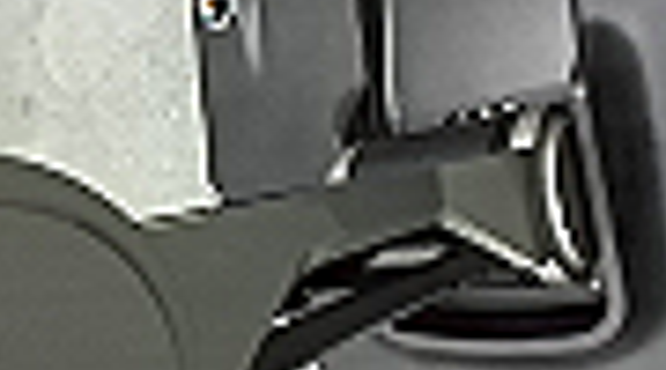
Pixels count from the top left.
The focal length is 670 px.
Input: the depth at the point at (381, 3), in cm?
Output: 62.5
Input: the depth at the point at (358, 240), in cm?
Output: 30.2
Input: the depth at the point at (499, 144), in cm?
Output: 42.2
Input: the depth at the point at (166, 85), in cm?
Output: 119.9
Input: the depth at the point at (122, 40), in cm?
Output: 125.4
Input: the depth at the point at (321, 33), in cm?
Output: 63.3
